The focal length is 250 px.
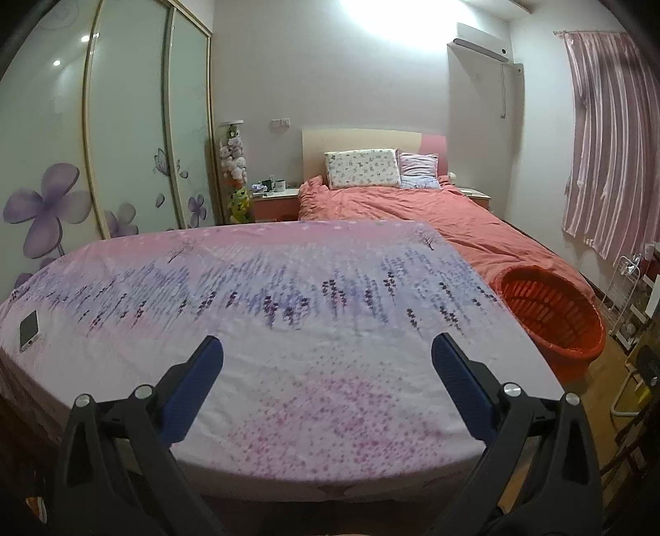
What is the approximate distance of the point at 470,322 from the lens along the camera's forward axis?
1.021ft

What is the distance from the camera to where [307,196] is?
1.924 m

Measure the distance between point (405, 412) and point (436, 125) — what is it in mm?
2848

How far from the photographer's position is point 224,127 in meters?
2.061

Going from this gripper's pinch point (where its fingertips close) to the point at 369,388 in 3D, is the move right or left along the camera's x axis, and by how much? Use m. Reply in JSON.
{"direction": "right", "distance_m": 0.043}

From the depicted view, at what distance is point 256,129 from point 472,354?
100.49 inches

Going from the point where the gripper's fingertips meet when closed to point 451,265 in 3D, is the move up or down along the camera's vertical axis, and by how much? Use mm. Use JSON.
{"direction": "up", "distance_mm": 39}

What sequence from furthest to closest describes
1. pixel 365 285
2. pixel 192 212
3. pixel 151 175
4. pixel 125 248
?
pixel 192 212
pixel 151 175
pixel 125 248
pixel 365 285

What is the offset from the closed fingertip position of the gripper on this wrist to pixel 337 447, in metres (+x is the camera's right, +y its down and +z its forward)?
(0.008, 0.122, 0.050)

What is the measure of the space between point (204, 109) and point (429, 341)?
8.569ft

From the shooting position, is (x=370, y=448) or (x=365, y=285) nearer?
(x=370, y=448)

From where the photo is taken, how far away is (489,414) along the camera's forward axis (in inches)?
2.41

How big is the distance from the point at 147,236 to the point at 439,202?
1941 millimetres

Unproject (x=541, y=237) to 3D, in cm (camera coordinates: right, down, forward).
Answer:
(250.7, -35.3, 218.0)

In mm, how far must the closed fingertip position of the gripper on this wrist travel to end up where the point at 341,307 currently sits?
223

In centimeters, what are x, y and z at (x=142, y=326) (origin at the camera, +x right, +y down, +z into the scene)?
(-28.6, 9.0, 30.3)

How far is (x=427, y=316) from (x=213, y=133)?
259.8 centimetres

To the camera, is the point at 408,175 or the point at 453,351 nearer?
the point at 453,351

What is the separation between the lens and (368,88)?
203.2cm

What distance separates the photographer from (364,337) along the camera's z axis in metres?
0.302

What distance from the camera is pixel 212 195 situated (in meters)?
2.293

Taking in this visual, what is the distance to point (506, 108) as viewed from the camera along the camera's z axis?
6.841 ft

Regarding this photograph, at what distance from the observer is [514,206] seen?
2.589 metres

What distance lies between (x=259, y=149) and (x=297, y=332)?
7.890 ft

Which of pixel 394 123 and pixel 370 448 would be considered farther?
pixel 394 123

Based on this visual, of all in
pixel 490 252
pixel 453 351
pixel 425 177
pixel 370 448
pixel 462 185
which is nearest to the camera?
pixel 453 351

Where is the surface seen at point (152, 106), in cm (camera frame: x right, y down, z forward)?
(-114.3, -104.8, 109.0)
